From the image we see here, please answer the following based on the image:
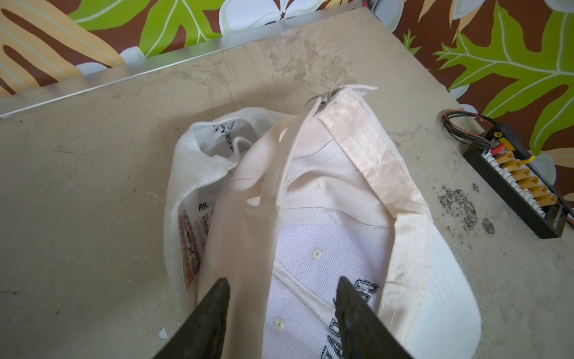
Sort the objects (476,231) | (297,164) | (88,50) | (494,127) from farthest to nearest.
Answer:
(494,127) → (476,231) → (88,50) → (297,164)

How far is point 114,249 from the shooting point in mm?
165

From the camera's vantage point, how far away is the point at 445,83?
40.5 cm

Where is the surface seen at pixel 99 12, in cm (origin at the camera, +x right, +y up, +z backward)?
(-18.9, 15.6, -20.4)

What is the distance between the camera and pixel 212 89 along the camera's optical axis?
242 millimetres

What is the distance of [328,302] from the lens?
0.175 meters

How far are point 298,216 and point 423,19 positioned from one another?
1.497ft

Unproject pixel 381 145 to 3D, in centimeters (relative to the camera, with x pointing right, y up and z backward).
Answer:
(7.8, 2.3, -16.2)

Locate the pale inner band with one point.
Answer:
(263, 199)

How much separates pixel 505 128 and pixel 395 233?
27.2 centimetres

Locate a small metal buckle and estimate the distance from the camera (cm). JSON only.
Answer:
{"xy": [323, 98], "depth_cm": 12.9}

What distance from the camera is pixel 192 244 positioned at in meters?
0.134

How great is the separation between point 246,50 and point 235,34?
0.176 ft

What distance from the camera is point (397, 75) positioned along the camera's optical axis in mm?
328

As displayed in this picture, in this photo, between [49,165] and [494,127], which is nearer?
[49,165]

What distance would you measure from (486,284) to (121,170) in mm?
400

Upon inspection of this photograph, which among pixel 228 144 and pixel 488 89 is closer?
pixel 228 144

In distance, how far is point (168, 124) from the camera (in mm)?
214

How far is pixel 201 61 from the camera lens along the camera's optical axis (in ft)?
0.837
